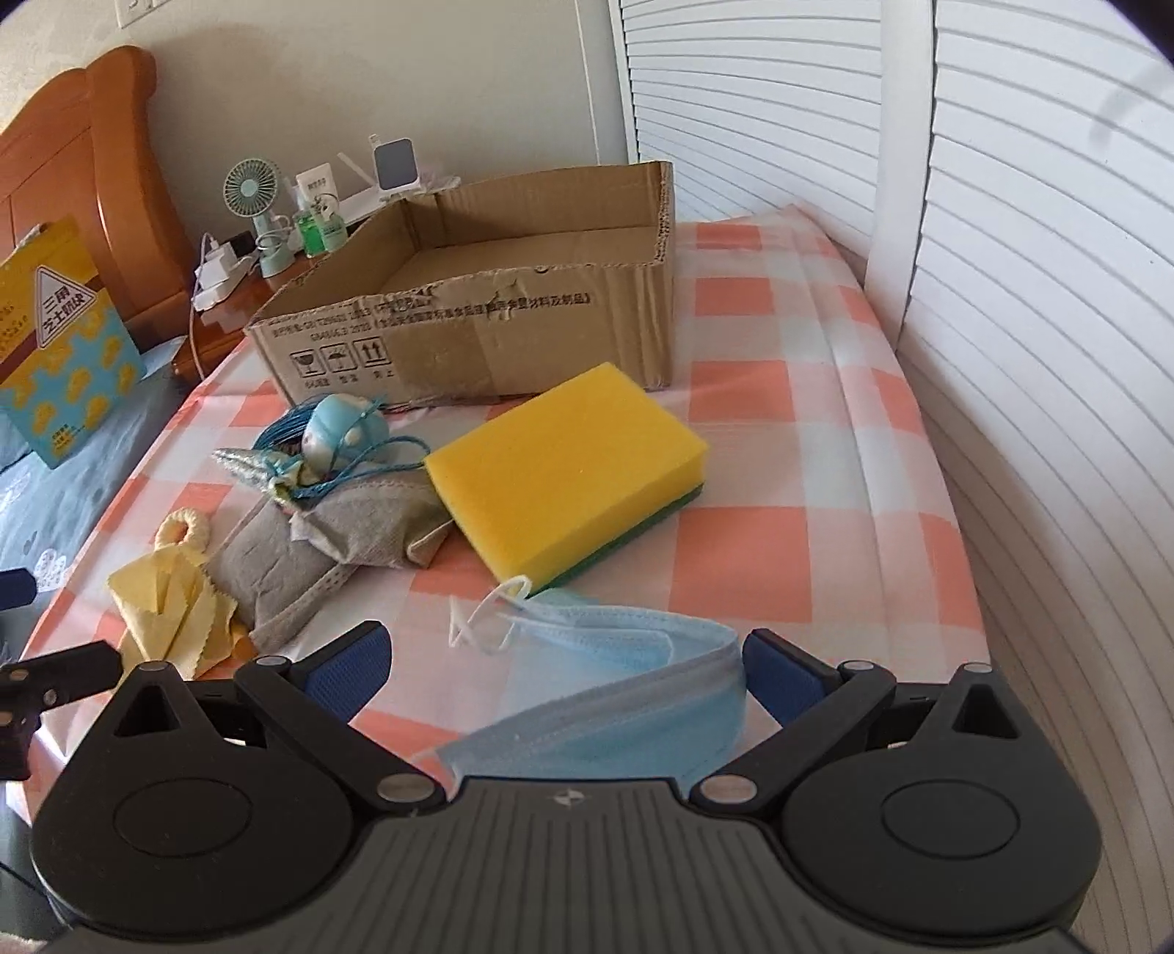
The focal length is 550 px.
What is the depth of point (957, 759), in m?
0.053
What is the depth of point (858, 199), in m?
0.376
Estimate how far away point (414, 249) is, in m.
0.476
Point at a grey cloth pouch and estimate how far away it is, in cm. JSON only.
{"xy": [279, 564], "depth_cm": 23.2}
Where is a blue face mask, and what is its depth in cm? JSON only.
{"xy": [666, 710], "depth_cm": 12.5}
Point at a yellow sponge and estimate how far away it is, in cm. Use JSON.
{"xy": [560, 478], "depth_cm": 21.2}
